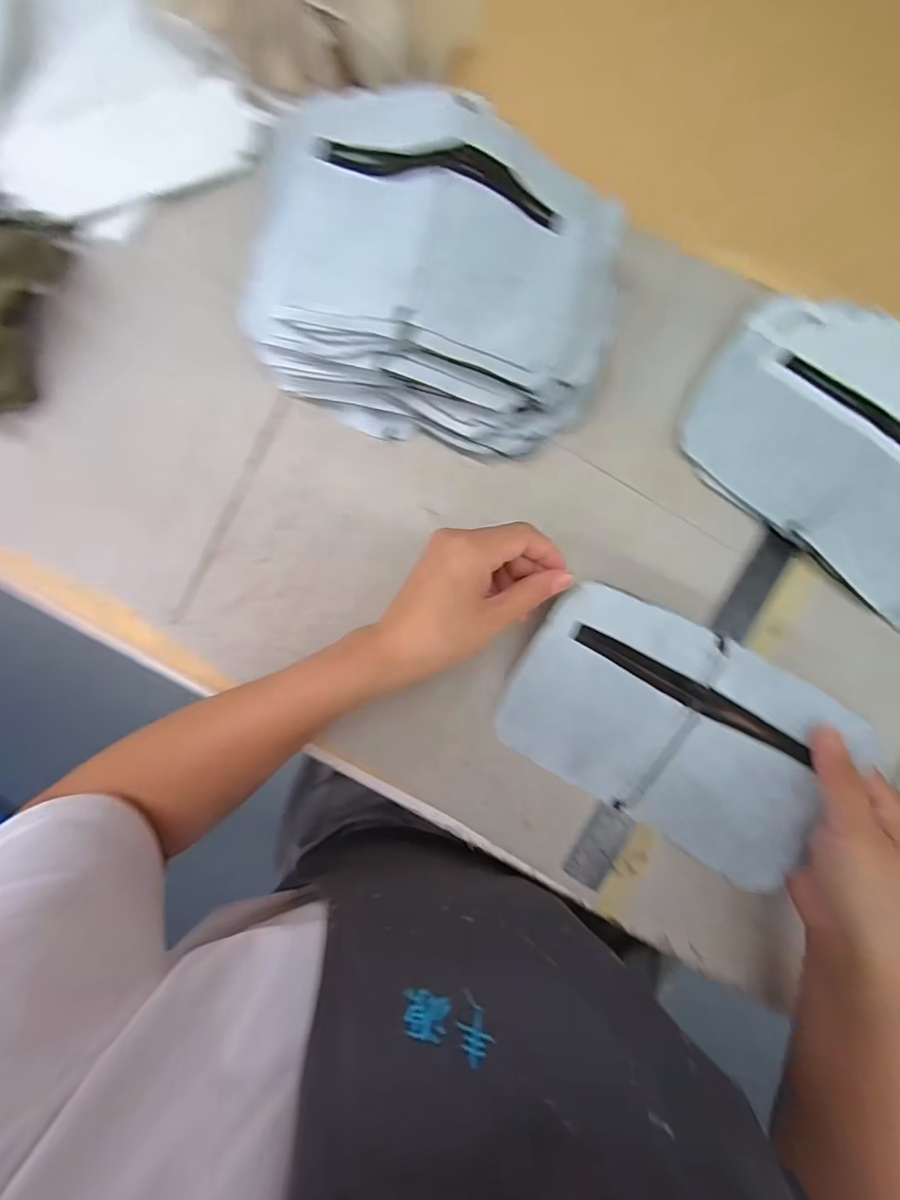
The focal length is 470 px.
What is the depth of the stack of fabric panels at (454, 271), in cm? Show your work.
Edges: (248, 273), (616, 271)
Actual size ≈ 24.4 cm
Size in pixels = sqrt((616 - 248)^2 + (273 - 271)^2) = 368 px
Depth = focal length * actual size / size in pixels = 470 * 24.4 / 368 = 31.2 cm
